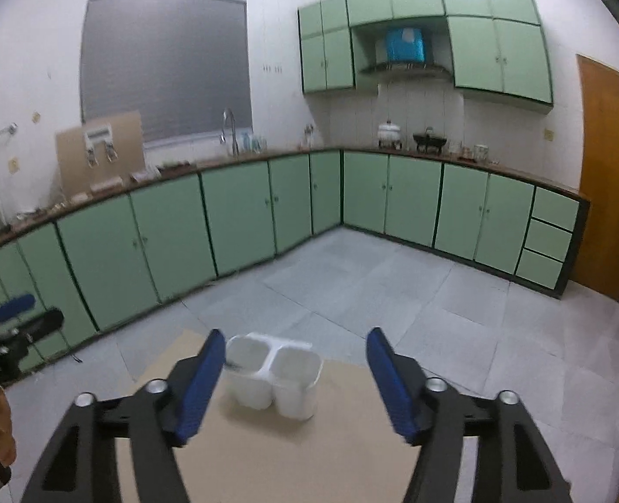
Input: Is it the surface at (214, 259) or the surface at (121, 270) that's closer to the camera?
Output: The surface at (121, 270) is closest.
Input: Give me the range from the camera to the surface at (370, 475). Answer in millimeters.
Output: The depth is 284 millimeters.
Input: Less than 720 millimeters from the camera: is that where the surface at (161, 327) is?
Output: No.
Input: Estimate how far from the lens the surface at (260, 148) is. Answer in millimeters.
Output: Its depth is about 2222 millimeters.
Input: Identify the one closer to the camera: the surface at (77, 271) or the surface at (280, 391).
Output: Going with the surface at (280, 391).
Input: How long would a straight line from the surface at (214, 259) to the surface at (370, 475) be? Answer in millimeters.
Output: 1559 millimeters or so.
